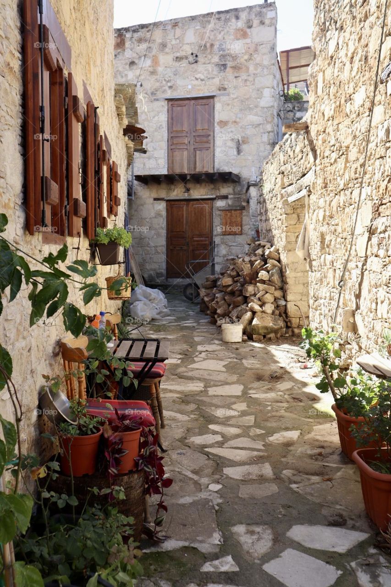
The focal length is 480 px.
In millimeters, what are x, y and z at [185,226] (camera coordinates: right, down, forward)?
(-281, -1871, 13445)

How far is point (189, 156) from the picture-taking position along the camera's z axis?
13.3 meters

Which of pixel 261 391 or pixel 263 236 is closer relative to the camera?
pixel 261 391

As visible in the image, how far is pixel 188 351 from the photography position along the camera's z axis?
687 cm

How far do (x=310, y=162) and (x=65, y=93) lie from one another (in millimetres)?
3873

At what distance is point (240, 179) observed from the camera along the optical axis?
1301 centimetres

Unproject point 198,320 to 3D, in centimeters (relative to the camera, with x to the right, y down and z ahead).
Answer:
(6, 53, 962)

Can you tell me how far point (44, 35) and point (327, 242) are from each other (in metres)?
3.81

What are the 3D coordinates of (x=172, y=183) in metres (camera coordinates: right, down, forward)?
(-0.65, -3.05, 13.35)

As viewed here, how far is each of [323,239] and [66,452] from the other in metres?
4.15

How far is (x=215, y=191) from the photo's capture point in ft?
43.2

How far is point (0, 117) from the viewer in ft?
6.37

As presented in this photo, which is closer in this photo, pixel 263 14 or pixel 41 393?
pixel 41 393

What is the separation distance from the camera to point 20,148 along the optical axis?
86.3 inches

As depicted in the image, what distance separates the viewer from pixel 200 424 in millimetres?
4074

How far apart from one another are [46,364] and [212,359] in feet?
13.0

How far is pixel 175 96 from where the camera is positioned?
13195 millimetres

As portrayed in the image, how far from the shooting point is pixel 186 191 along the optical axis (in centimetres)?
1334

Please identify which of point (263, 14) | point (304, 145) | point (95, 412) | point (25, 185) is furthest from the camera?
point (263, 14)

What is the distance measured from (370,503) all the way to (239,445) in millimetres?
1267

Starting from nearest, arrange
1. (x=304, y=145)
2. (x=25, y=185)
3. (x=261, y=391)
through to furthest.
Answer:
(x=25, y=185) → (x=261, y=391) → (x=304, y=145)

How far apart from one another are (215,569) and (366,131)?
139 inches

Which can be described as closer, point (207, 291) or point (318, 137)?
point (318, 137)
